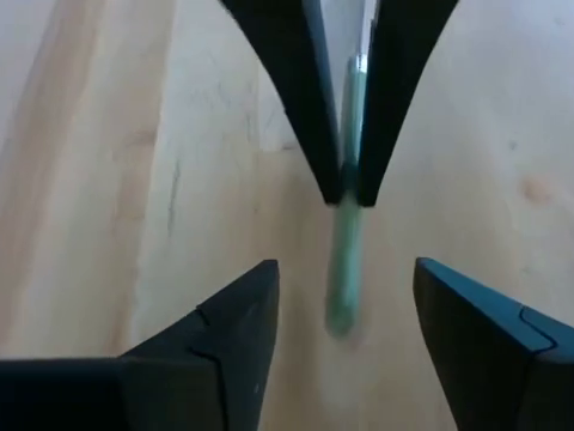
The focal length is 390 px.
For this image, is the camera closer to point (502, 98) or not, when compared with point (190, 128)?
Yes

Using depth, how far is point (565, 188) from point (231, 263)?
About 11.9 cm

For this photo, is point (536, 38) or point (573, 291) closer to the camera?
Point (573, 291)

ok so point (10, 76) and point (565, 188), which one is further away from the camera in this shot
Point (10, 76)

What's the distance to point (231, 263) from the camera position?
About 14.0 cm

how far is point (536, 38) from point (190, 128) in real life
About 15.6 cm

